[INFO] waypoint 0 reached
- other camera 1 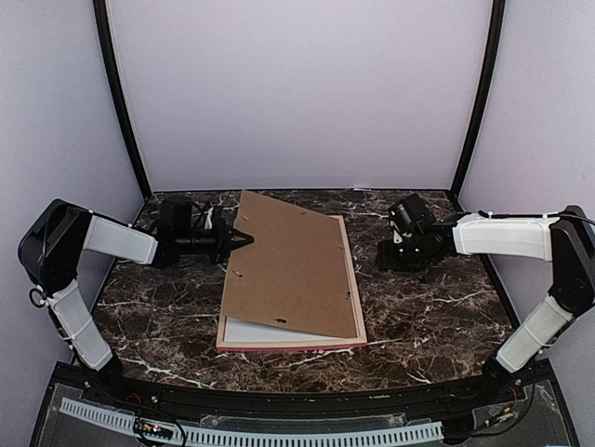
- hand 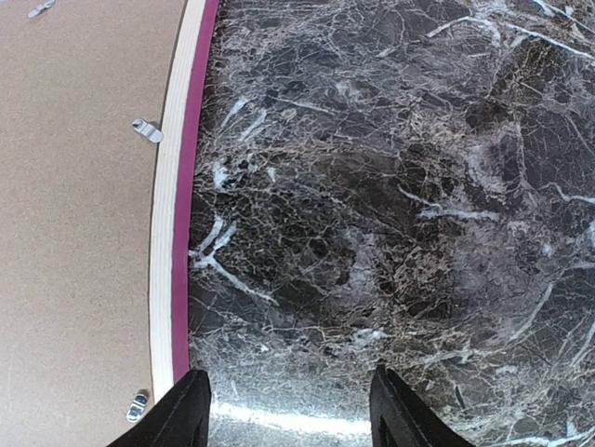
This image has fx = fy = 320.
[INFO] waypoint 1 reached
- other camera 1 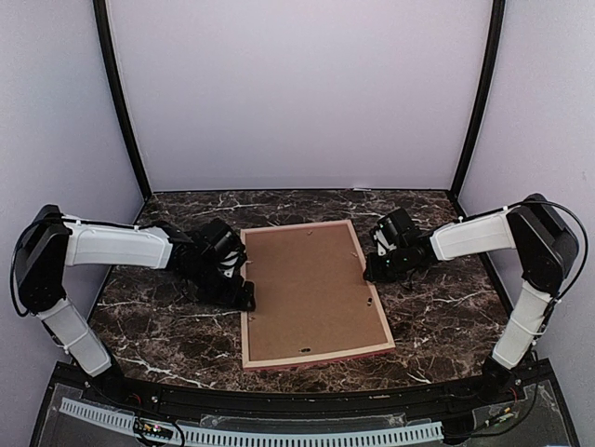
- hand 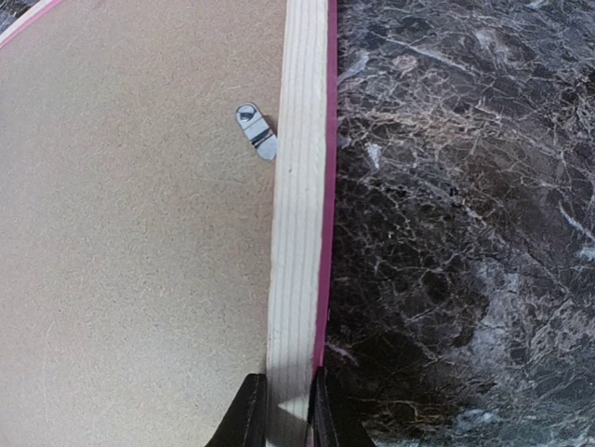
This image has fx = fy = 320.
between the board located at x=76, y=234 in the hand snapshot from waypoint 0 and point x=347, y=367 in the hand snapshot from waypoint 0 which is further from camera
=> the board located at x=76, y=234 in the hand snapshot from waypoint 0
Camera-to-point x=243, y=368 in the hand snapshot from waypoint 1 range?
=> ~10.5 cm
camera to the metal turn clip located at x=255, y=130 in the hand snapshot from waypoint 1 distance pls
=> ~10.6 cm
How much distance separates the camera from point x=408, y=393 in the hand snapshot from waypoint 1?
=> ~9.3 cm
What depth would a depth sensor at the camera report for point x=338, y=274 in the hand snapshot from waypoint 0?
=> ~16.2 cm
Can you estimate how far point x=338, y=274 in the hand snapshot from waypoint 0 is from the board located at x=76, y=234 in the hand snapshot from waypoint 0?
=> ~17.4 cm
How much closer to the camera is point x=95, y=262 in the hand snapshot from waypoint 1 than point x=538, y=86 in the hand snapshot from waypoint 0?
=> 2.7 cm
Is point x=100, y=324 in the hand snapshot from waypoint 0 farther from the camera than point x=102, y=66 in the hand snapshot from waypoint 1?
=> yes
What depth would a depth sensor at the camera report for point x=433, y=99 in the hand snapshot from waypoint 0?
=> ~16.3 cm
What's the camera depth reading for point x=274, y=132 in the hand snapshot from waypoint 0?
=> ~17.6 cm
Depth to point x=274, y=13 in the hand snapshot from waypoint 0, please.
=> ~18.6 cm
